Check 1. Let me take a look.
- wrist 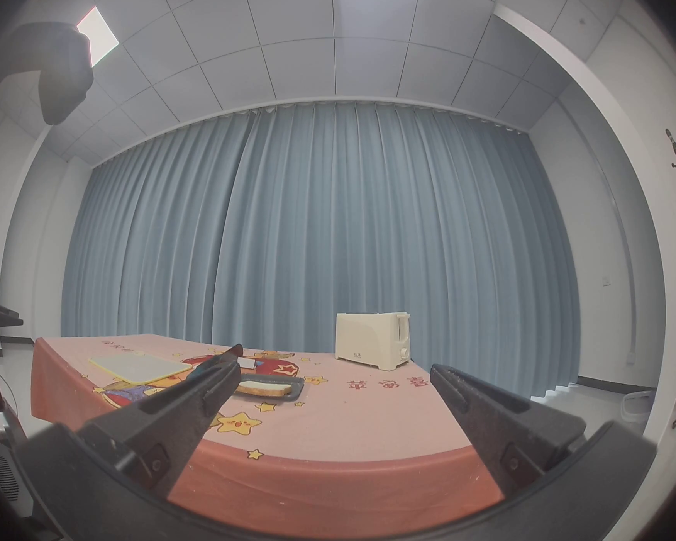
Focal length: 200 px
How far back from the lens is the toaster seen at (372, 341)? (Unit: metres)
0.55m.

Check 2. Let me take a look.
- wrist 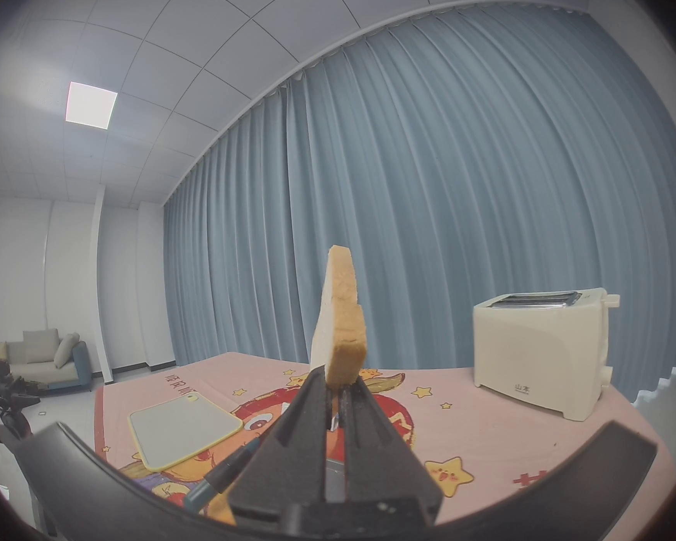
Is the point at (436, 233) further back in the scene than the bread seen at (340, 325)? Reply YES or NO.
YES.

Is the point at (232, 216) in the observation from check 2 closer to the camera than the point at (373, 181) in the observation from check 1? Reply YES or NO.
NO.

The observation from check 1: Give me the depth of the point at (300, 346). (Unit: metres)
1.19m.

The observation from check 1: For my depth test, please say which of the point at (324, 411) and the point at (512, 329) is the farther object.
The point at (512, 329).

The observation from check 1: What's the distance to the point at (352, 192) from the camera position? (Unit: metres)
1.34m.

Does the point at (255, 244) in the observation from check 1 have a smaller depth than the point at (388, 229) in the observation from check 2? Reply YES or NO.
NO.

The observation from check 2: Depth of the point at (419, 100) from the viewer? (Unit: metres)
0.80m.

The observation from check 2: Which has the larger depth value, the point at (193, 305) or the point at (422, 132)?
The point at (193, 305).

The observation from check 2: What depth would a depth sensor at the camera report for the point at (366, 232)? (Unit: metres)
1.00m.

